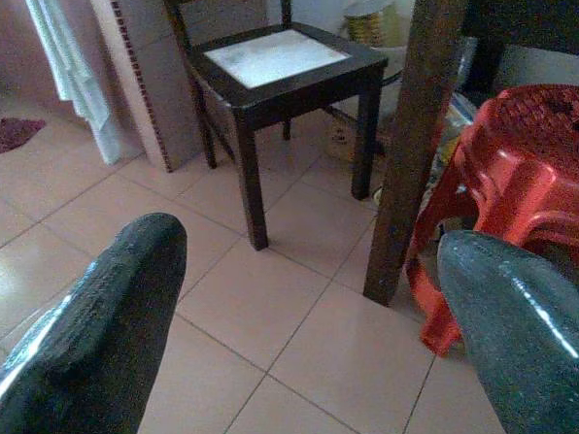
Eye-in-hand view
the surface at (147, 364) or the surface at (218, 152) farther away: the surface at (218, 152)
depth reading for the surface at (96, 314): 62mm
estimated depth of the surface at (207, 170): 1236mm
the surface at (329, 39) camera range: 933mm
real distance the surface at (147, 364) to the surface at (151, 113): 1120mm
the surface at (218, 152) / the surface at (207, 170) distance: 89mm
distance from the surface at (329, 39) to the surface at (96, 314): 985mm
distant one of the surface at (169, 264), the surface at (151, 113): the surface at (151, 113)
